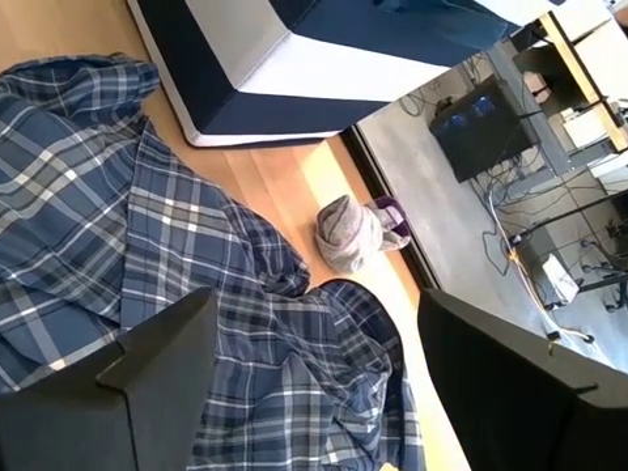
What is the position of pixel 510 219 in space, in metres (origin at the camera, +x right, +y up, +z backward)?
(1.361, 0.114, -3.050)

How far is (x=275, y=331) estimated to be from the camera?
27.8 cm

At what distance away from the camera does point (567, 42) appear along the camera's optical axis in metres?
2.42

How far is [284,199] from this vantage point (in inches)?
16.59

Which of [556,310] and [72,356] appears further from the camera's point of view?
[556,310]

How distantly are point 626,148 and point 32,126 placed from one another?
2985mm

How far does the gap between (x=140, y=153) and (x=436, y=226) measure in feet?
7.07

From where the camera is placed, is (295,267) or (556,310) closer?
(295,267)

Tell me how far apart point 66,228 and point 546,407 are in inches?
9.04

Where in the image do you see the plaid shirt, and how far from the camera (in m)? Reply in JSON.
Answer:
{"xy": [62, 236], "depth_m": 0.216}

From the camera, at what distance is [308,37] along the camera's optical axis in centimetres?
26.3

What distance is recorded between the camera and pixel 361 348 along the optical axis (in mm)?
320

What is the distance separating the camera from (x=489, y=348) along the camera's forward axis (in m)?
0.08

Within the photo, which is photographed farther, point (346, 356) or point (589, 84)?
point (589, 84)

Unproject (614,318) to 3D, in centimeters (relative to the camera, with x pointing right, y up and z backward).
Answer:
(254.7, -70.7, -378.2)

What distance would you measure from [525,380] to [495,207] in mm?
3145

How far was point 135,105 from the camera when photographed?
31.3cm

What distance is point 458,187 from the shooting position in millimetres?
2705
